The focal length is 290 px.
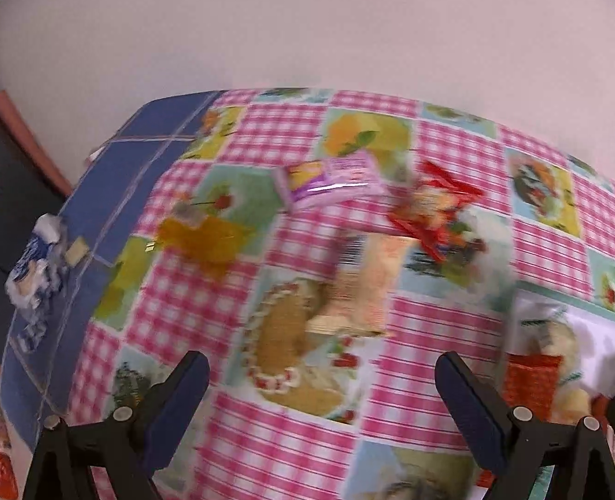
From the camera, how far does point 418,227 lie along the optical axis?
0.821 ft

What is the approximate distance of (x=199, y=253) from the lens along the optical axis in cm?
25.1

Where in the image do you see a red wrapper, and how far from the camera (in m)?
(433,216), 0.227 m

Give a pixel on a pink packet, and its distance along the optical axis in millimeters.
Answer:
(335, 179), 266 millimeters

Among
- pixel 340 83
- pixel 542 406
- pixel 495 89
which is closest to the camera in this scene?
pixel 542 406

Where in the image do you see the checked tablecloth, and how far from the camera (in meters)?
(275, 457), 0.183 meters

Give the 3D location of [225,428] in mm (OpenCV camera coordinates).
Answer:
(-71, 148, 198)

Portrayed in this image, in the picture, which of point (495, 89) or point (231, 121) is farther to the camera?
point (231, 121)

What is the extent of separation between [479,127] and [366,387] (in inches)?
14.51

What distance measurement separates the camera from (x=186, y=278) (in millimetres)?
275

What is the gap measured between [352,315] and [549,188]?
1.056 ft

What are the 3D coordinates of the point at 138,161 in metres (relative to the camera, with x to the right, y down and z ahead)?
(-0.280, -0.152, 0.398)

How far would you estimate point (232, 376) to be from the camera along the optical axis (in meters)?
0.221

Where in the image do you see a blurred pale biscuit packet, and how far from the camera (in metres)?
(363, 285), 0.203 metres

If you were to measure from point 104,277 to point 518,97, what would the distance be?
607 mm

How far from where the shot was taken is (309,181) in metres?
0.267

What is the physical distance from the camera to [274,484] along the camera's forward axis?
17.1cm

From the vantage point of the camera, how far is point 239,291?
0.854ft

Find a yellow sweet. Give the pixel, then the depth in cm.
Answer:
(206, 239), 24.7 cm

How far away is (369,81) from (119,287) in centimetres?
43.5

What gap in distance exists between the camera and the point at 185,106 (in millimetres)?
464
